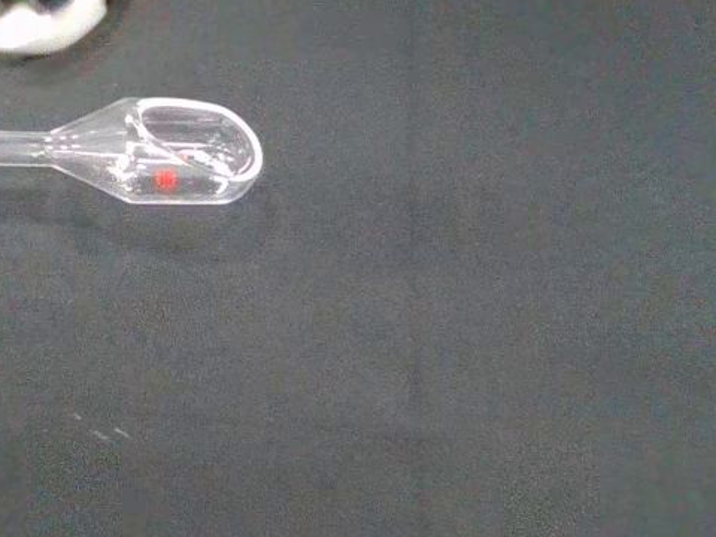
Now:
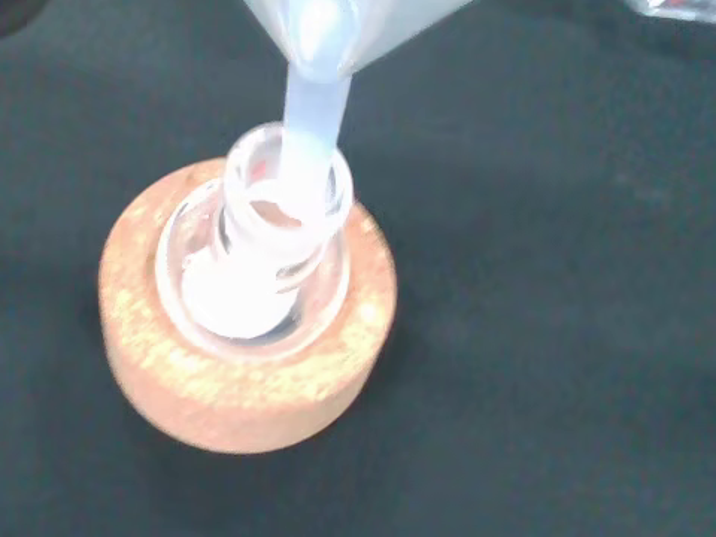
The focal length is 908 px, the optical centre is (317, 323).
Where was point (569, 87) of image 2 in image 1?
[27, 306]
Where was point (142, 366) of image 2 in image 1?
out of view
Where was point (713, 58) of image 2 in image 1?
[204, 249]
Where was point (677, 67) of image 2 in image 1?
[161, 265]
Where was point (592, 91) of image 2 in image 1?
[55, 308]
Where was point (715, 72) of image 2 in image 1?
[204, 265]
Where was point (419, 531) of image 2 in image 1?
out of view
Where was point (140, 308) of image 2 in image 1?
out of view
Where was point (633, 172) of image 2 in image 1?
[92, 404]
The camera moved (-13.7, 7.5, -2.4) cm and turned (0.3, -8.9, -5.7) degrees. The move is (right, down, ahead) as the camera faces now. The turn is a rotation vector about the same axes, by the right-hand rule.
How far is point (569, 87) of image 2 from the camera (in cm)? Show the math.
In image 1: (27, 306)
Lens distortion: small
Corrected for the turn = (27, 306) rotated by (-0.3, 8.9, 5.7) degrees = (179, 290)
Shift in x = 179 − 569 = -390 px
Pixels from centre = 179 − 317 = -138 px
Depth = (focal length × move right − pixels from centre × move ahead) ÷ shift = (908 × (-13.7) − (-138) × (-2.4)) ÷ (-390) = (-12439.6 − 331.2) ÷ (-390) = -12770.8 ÷ (-390) = 32.7 cm
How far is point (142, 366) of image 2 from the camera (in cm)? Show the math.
In image 1: out of view, so can't triangulate
Estimated depth ≈ 22.8 cm
